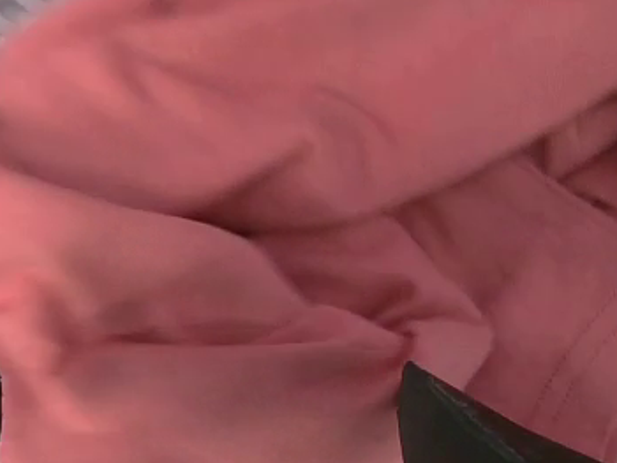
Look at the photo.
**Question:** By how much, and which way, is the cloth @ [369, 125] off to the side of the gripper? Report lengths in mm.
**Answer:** 43mm to the right, approximately.

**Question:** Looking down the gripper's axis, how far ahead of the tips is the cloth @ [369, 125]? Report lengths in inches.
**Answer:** Something like 2.7in.

